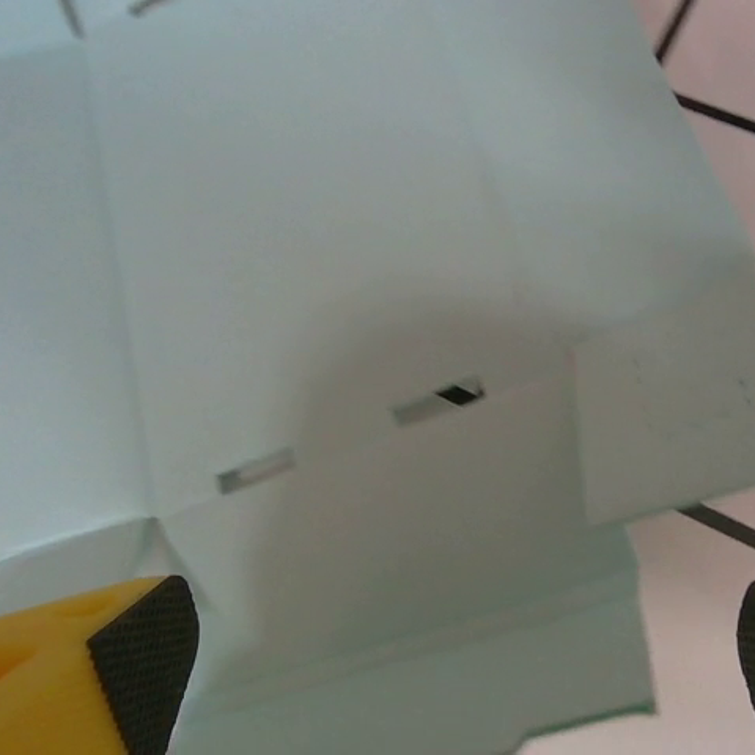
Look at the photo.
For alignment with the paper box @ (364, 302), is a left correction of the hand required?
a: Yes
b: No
a

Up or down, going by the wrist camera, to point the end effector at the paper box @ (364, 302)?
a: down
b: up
b

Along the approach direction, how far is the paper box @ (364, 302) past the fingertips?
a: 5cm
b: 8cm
b

